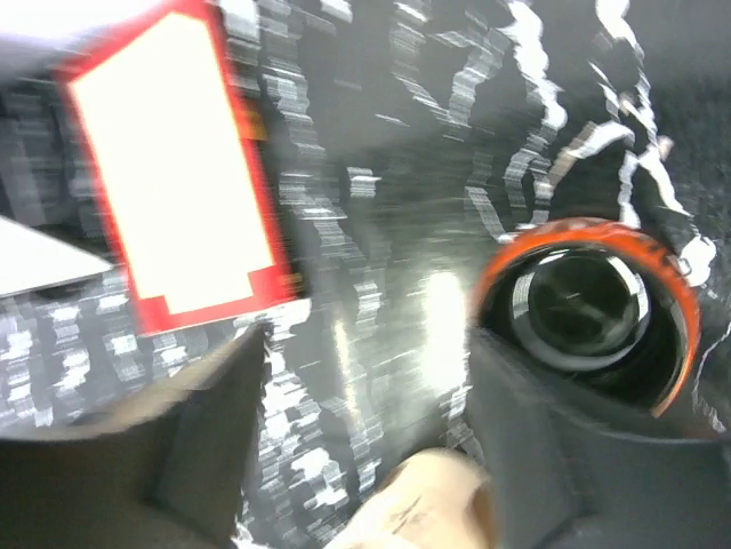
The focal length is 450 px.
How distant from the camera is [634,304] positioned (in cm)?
19.1

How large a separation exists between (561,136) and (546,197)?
0.028 metres

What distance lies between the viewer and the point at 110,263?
335 millimetres

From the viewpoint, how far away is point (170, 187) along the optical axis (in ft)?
1.002

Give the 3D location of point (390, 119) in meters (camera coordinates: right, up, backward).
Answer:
(0.011, 0.086, -0.240)

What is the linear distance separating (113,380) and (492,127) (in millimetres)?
406

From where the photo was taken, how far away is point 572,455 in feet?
0.236

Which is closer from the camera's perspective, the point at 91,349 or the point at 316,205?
the point at 316,205

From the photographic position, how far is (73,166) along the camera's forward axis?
0.385m

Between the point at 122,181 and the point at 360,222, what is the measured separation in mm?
191

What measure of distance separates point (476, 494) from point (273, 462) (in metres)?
0.173

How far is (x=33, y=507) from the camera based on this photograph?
0.052 metres

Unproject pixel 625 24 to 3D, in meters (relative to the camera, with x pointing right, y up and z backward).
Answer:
(0.106, 0.106, -0.184)

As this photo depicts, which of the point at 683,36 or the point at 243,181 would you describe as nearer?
the point at 683,36

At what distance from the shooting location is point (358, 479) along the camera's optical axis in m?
0.303

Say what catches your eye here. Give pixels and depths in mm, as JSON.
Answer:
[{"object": "mug", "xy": [584, 309], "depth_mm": 203}, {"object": "red book", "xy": [170, 160], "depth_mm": 301}]

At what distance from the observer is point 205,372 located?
0.334ft

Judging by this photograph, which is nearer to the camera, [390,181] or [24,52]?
[390,181]
